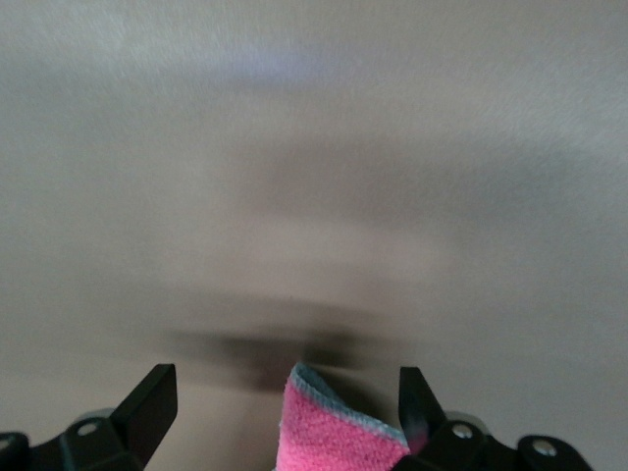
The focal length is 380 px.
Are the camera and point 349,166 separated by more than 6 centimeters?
Yep
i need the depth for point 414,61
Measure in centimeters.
Approx. 13.3 centimeters
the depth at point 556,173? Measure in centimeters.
Approx. 14.4 centimeters
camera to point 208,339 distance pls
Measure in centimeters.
Approx. 17.1 centimeters
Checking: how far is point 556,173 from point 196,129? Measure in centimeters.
Approx. 13.8 centimeters
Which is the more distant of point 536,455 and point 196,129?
Point 196,129
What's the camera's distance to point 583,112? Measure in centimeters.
Approx. 13.7 centimeters
